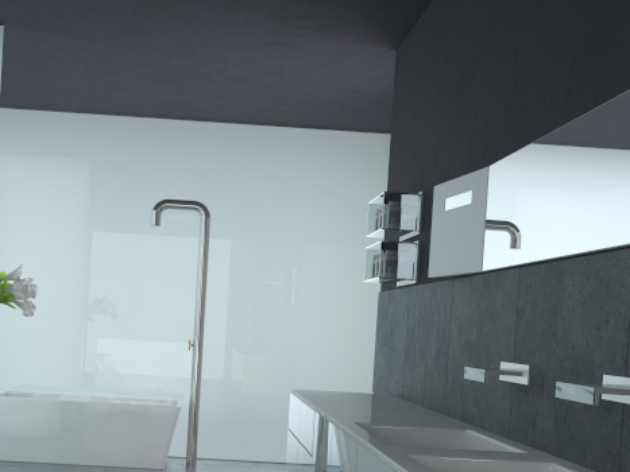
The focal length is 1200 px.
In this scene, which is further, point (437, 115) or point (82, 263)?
point (82, 263)

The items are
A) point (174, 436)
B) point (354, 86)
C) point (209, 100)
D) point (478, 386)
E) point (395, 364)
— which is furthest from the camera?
point (174, 436)

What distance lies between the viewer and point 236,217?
13.5 m

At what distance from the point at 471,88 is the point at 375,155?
22.2 ft

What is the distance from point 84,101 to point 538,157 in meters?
8.32

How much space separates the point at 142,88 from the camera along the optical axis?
11.9 m

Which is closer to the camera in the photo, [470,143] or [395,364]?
[470,143]

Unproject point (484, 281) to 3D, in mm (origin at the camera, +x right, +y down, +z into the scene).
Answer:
(852, 232, 6088)

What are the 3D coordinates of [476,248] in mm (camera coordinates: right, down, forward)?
(824, 71, 6203)

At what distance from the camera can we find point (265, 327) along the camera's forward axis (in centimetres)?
1339

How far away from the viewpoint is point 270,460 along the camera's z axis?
43.6 ft

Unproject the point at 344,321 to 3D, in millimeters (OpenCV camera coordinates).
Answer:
(333, 966, 13484)

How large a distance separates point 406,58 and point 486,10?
260 cm

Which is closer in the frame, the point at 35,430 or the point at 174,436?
the point at 35,430

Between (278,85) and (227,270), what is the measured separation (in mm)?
2741

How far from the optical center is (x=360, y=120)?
13044 mm

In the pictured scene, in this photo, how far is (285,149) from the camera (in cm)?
1356

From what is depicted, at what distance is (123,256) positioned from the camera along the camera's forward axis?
43.6 ft

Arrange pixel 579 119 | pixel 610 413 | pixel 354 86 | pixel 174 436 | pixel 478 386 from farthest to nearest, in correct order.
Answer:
pixel 174 436 > pixel 354 86 > pixel 478 386 > pixel 579 119 > pixel 610 413

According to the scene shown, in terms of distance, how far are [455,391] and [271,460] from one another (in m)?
7.06

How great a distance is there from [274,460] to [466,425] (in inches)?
295

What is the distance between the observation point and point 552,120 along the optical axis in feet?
17.1

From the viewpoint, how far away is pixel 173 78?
1135cm
